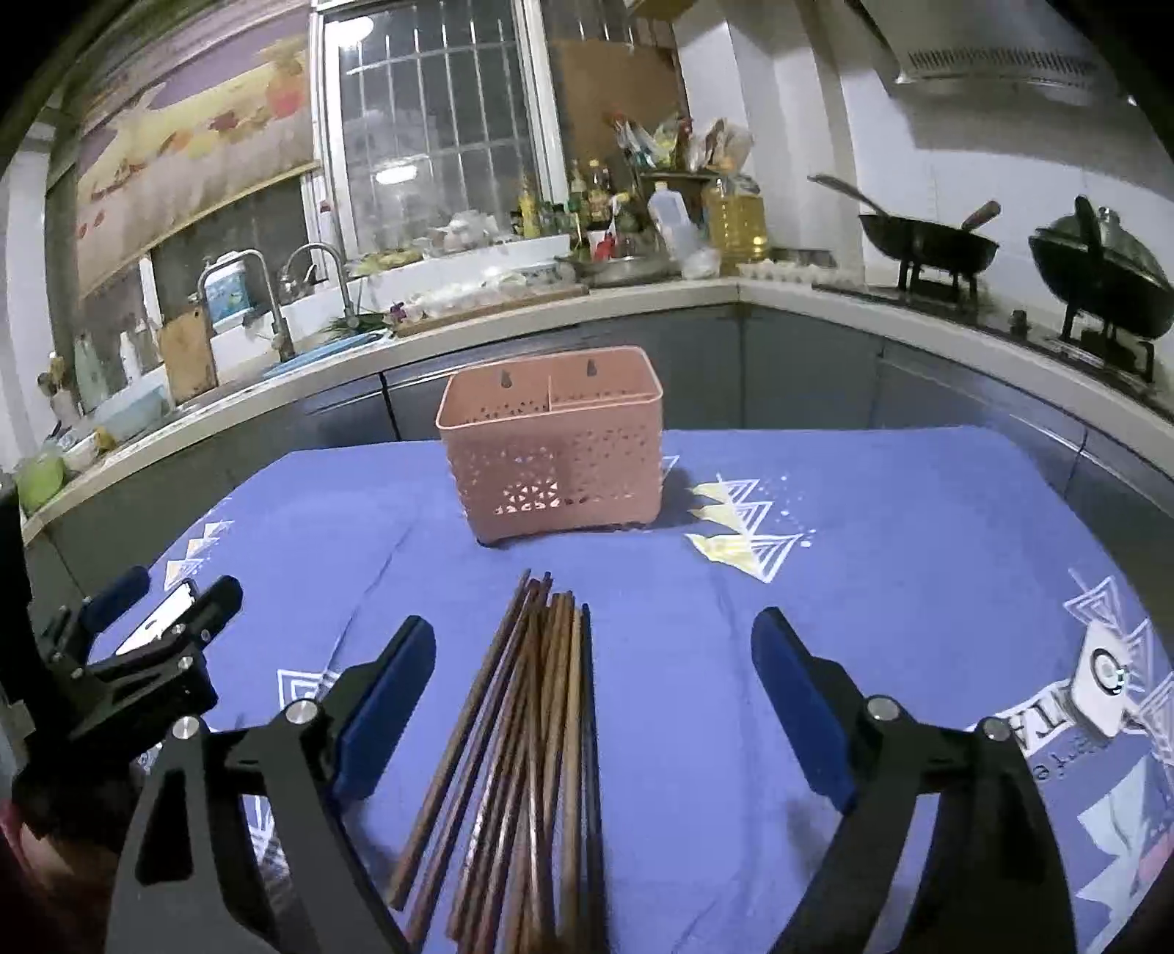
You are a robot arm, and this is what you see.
(1) Does sliding the pink perforated utensil basket @ [552, 442] across to the wok @ [907, 240] bring it closer to the camera or take it farther from the camera?
Solution: farther
(2) Is the pink perforated utensil basket @ [552, 442] narrower than a width of 8.6 centimeters? Write 1 for yes and 0 for no.
Solution: 0
(3) Horizontally, relative to the pink perforated utensil basket @ [552, 442], is the wok @ [907, 240] left or right in the picture?
Solution: right
(4) Image-space vertical direction needed to move the pink perforated utensil basket @ [552, 442] onto the wok @ [907, 240]: up or down?
Solution: up
